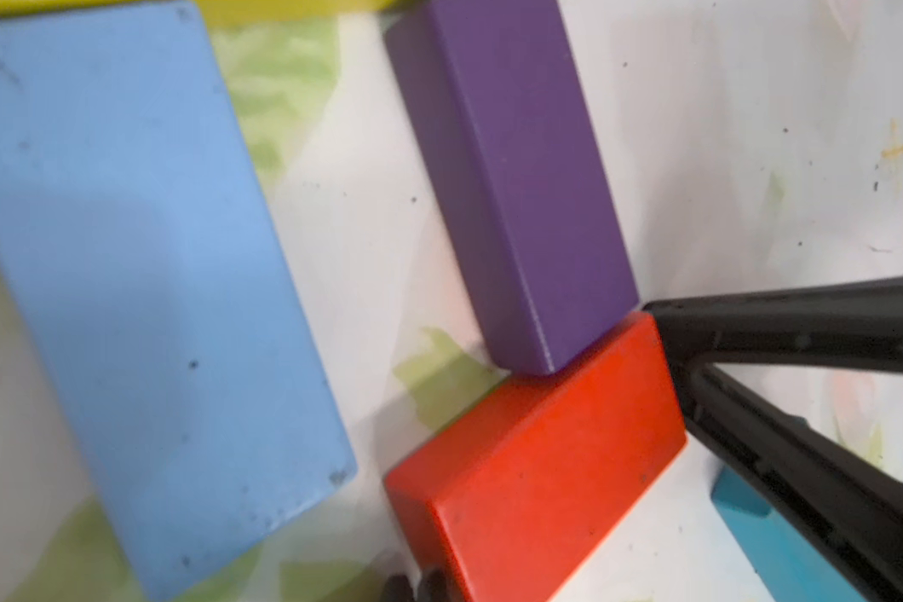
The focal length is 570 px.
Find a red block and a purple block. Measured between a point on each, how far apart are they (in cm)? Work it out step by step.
Red block: at (515, 490), depth: about 9.4 cm
Purple block: at (480, 54), depth: about 9.3 cm
Offset across the image: about 6.7 cm
Depth offset = 9.4 - 9.3 = 0.1 cm
Straight-line distance = sqrt(offset across the image^2 + depth offset^2) = sqrt(6.7^2 + 0.1^2) = 6.7 cm
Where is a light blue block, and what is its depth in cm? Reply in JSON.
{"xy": [83, 114], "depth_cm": 6.3}
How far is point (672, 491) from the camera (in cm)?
14.3
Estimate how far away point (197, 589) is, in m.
0.082
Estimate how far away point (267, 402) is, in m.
0.073
